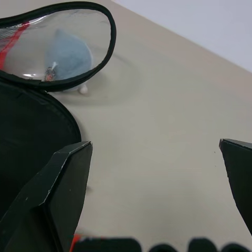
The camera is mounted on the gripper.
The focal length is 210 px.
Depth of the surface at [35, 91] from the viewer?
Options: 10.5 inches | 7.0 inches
10.5 inches
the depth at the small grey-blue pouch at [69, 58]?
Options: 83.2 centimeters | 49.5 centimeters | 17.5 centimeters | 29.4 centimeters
29.4 centimeters
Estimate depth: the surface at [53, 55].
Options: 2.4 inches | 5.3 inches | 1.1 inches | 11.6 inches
11.6 inches
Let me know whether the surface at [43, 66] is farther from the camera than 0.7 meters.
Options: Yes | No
No
